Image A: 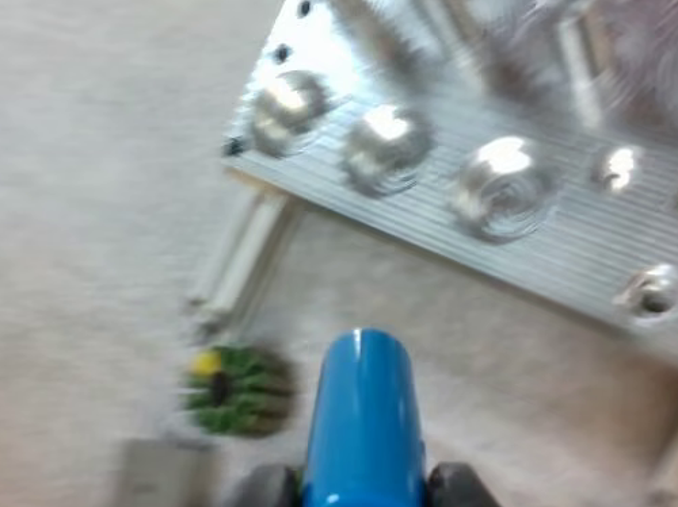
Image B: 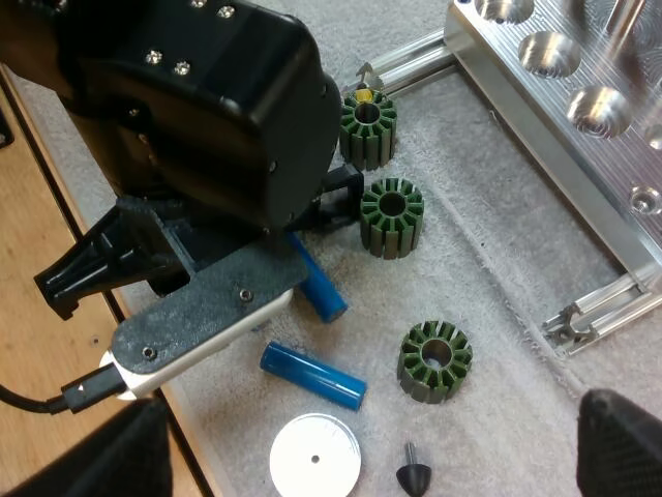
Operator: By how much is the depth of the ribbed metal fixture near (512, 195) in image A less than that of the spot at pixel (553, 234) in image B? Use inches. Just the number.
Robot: 4.3
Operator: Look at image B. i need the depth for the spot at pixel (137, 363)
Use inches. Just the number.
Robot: 9.5
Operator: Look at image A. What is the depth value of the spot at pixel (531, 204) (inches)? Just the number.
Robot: 11.9
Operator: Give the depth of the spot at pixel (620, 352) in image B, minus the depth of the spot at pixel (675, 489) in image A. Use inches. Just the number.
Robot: 3.7
